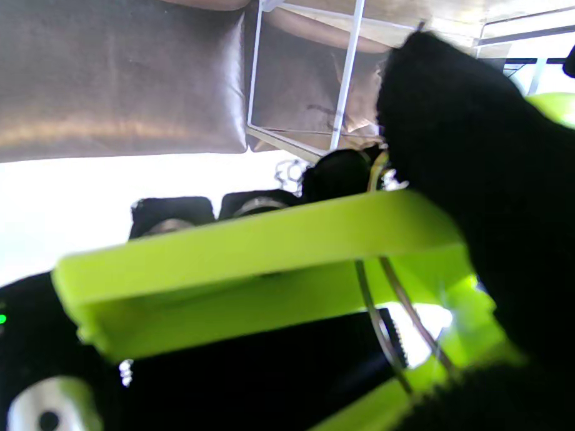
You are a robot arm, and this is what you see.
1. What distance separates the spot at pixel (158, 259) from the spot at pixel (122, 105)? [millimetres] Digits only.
384
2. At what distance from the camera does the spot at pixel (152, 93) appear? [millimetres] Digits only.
407
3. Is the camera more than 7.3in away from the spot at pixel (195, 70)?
Yes.
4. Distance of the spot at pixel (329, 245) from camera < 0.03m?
No.
